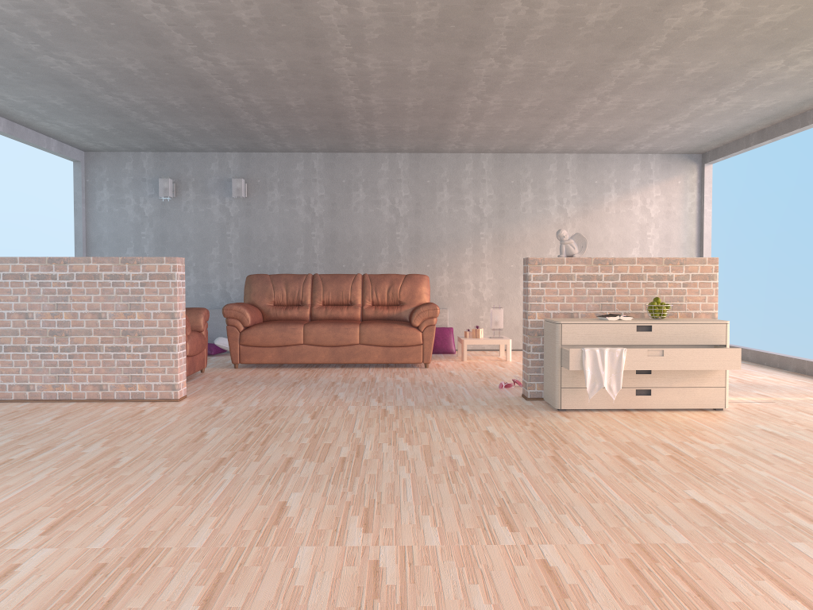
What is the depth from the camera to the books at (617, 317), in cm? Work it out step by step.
Edge pixels: (597, 317), (633, 317)
True size parallel to the image plane ≈ 24.6 cm
Size in the image = 633 − 597 = 36 px
Focal length ≈ 700 px
Depth = focal length × true size ÷ size in the image = 700 × 24.6 ÷ 36 = 478.3 cm
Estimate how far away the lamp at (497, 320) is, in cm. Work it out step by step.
Edge pixels: (497, 307), (497, 337)
True size parallel to the image plane ≈ 34.6 cm
Size in the image = 337 − 307 = 30 px
Depth = focal length × true size ÷ size in the image = 700 × 34.6 ÷ 30 = 807.3 cm
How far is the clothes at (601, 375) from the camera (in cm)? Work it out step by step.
Edge pixels: (614, 347), (614, 400)
True size parallel to the image plane ≈ 34.2 cm
Size in the image = 400 − 347 = 53 px
Depth = focal length × true size ÷ size in the image = 700 × 34.2 ÷ 53 = 451.7 cm
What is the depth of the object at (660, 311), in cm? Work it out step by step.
Edge pixels: (646, 306), (672, 306)
True size parallel to the image plane ≈ 18.5 cm
Size in the image = 672 − 646 = 26 px
Depth = focal length × true size ÷ size in the image = 700 × 18.5 ÷ 26 = 498.1 cm
